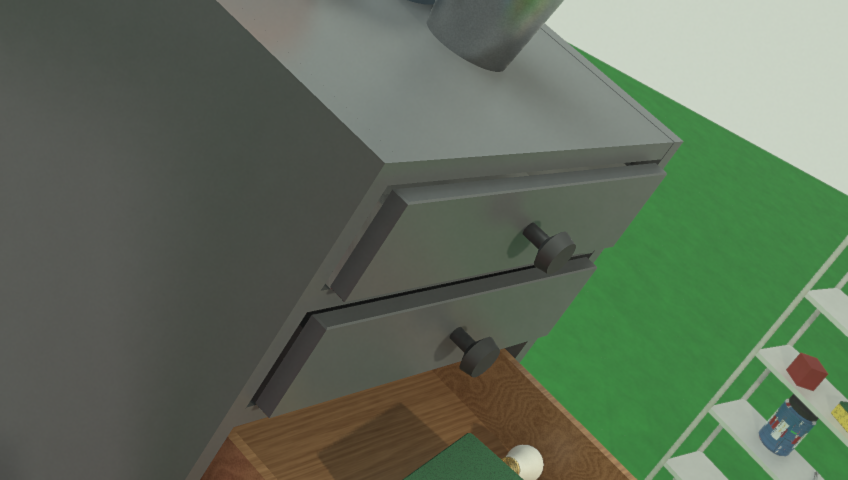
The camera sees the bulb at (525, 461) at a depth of 98.3 cm.
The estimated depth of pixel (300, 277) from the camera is 70.7 cm.
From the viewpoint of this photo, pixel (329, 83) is 71.5 cm away.
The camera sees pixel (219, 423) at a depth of 74.7 cm.
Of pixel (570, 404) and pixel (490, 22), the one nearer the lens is pixel (490, 22).
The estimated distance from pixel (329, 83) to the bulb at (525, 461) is 37.5 cm.
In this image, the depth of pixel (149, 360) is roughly 77.2 cm.
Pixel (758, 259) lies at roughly 482.7 cm from the camera.
